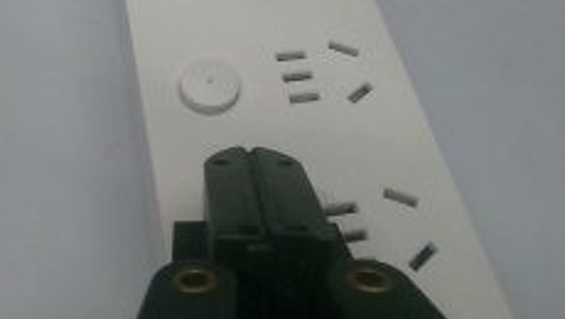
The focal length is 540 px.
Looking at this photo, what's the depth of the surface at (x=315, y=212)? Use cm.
The depth is 7.8 cm.
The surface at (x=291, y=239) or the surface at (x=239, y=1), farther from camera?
The surface at (x=239, y=1) sits farther back.
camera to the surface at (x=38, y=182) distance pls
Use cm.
Roughly 13.7 cm from the viewpoint.
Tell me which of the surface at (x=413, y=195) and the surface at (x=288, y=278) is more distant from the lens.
The surface at (x=413, y=195) is the more distant one.
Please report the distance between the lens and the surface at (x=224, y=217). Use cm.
I'd say 7.6 cm.
